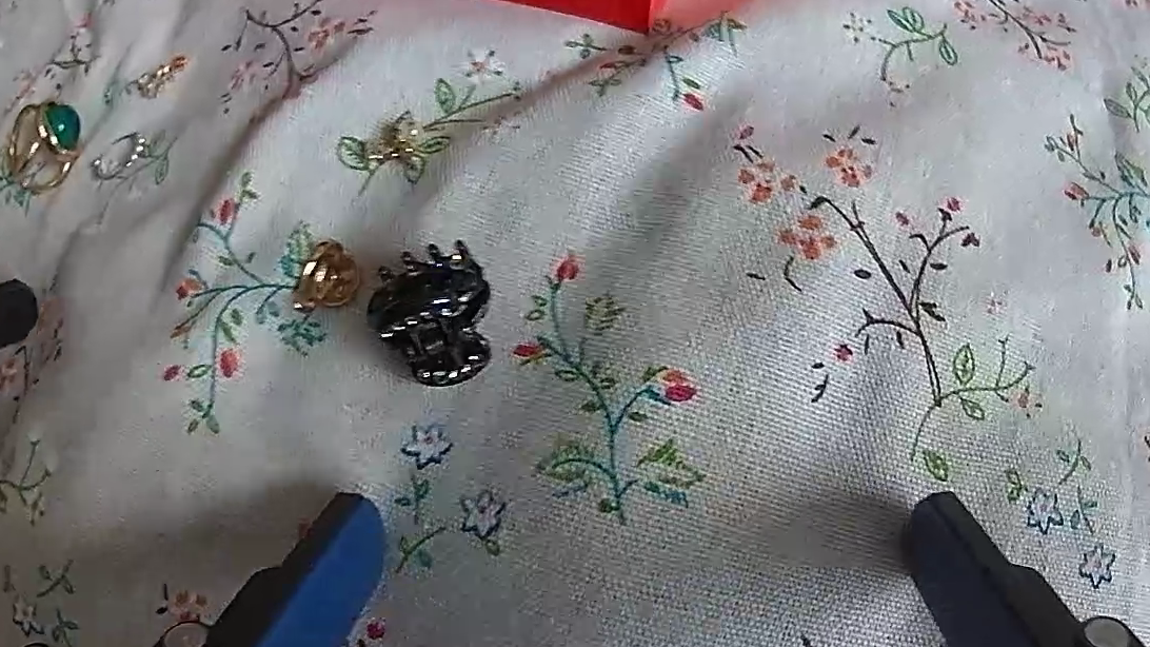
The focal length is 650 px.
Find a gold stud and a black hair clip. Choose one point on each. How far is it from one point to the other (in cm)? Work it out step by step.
Gold stud: pixel (323, 276), depth ≈ 12.9 cm
Black hair clip: pixel (434, 318), depth ≈ 11.9 cm
Offset in the image plane ≈ 3.2 cm
Depth offset = 12.9 - 11.9 = 1.0 cm
Straight-line distance = √(offset in the image plane² + depth offset²) = √(3.2² + 1.0²) = 3.4 cm
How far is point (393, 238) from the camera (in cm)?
13.4
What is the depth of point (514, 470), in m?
0.12
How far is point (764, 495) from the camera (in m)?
0.12
